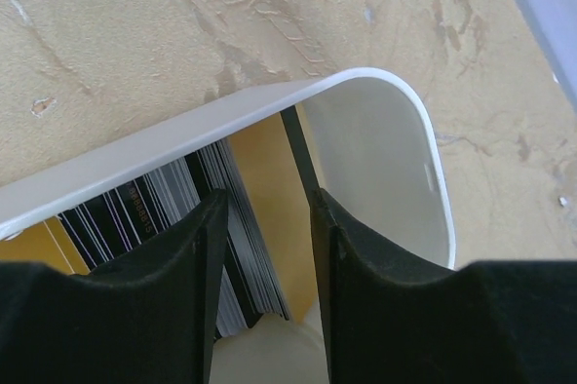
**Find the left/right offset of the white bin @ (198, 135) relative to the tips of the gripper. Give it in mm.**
left: 18mm

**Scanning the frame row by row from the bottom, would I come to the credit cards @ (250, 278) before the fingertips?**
yes

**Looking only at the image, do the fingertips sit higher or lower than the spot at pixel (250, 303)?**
higher

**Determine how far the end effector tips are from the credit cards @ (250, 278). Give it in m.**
0.039m

